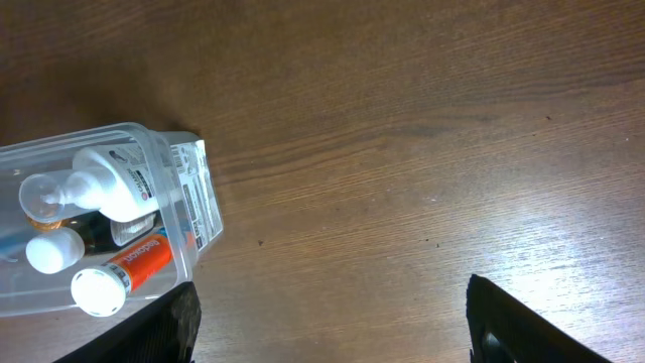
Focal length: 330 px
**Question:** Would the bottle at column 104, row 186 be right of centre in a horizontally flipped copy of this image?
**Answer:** Yes.

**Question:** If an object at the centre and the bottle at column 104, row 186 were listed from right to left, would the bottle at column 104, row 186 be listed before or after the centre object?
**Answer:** After.

